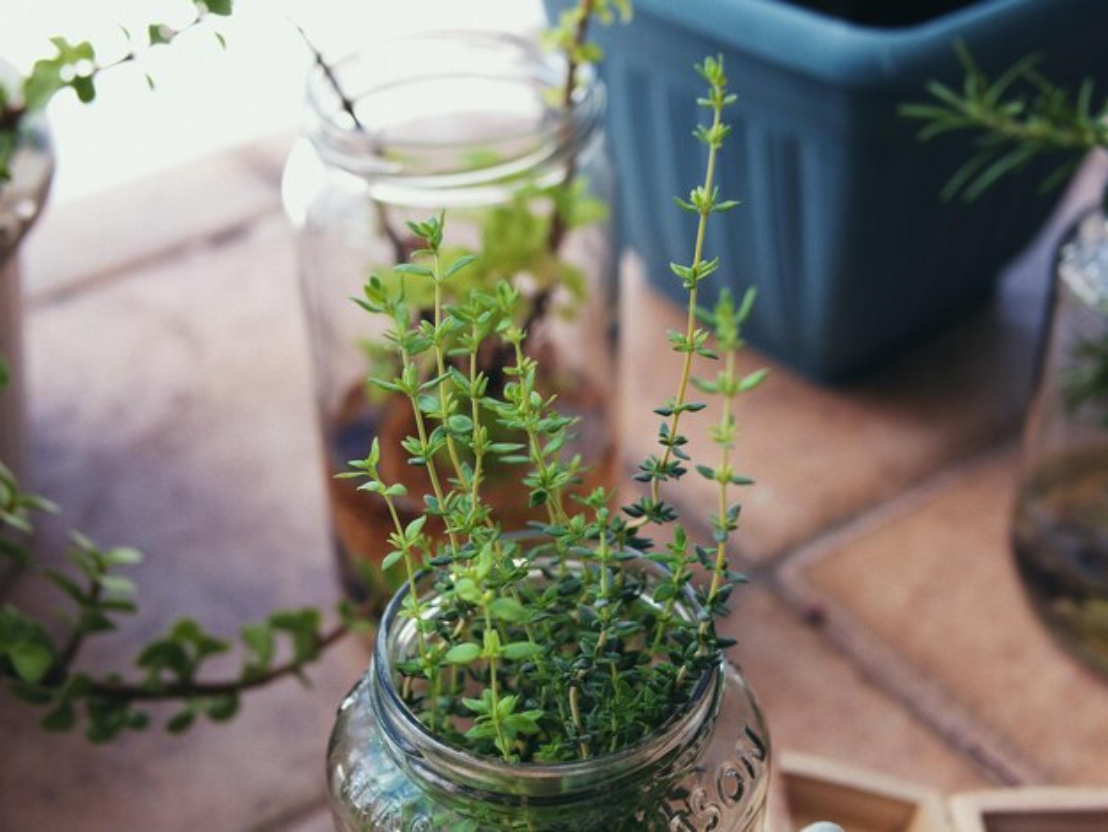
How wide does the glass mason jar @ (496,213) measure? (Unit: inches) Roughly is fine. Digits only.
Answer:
4
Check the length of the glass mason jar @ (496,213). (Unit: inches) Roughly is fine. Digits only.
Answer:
7
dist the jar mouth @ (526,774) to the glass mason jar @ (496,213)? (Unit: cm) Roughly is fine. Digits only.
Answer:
28
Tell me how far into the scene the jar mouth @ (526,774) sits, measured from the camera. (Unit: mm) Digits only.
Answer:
419
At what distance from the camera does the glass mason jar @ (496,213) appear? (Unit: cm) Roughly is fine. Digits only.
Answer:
67
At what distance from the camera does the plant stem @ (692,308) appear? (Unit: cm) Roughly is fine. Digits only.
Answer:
41
